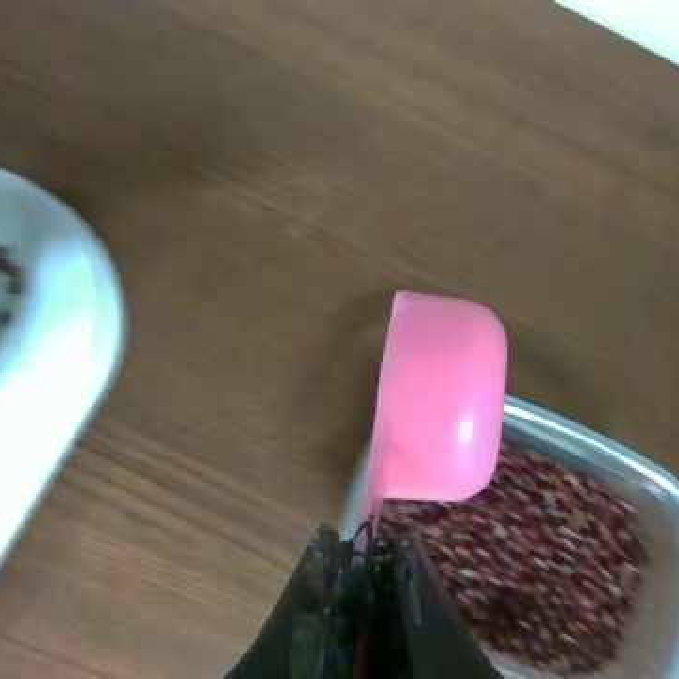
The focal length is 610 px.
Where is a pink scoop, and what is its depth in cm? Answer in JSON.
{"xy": [440, 412], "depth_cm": 10.9}
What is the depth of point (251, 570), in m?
0.300
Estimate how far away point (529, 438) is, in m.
0.289
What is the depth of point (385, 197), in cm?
36.7
